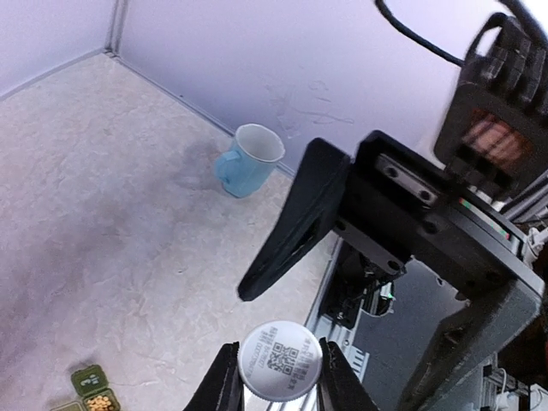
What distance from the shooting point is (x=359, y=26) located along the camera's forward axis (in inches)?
17.90

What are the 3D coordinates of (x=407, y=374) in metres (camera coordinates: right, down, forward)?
(0.242, 0.309, 0.459)

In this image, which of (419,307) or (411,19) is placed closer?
(411,19)

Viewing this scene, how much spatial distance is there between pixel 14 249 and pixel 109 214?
0.16 m

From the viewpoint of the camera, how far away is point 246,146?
18.98 inches

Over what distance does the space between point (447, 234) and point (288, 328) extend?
8.3 cm

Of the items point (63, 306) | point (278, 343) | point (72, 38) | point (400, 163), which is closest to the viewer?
point (278, 343)

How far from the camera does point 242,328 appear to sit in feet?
1.31

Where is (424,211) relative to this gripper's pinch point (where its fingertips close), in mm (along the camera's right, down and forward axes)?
(67, -48, 33)

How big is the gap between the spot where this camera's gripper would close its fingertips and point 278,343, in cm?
1.8

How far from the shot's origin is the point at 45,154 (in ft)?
1.30

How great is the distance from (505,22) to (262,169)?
15.01 inches

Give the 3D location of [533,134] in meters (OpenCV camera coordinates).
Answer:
(0.064, -0.018, 0.055)

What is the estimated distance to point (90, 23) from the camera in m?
0.53

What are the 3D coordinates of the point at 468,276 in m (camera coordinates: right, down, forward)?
(0.089, 0.032, 0.117)

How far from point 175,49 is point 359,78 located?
42.2cm

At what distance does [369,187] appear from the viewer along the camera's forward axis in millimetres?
142

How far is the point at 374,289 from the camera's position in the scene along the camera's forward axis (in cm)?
52.9

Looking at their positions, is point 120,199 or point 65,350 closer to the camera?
point 65,350

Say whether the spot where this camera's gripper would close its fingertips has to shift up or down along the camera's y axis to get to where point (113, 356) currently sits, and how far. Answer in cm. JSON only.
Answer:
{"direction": "down", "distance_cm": 13.2}

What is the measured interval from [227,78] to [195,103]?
0.12 meters

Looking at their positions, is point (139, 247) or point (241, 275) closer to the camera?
point (139, 247)

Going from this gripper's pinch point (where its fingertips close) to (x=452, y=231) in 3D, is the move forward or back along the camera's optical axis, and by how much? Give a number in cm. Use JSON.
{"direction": "forward", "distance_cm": 2.1}

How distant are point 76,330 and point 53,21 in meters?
0.59

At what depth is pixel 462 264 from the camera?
0.12 m

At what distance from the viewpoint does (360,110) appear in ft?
1.82

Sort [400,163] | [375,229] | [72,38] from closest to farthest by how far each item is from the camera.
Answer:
[400,163] < [375,229] < [72,38]
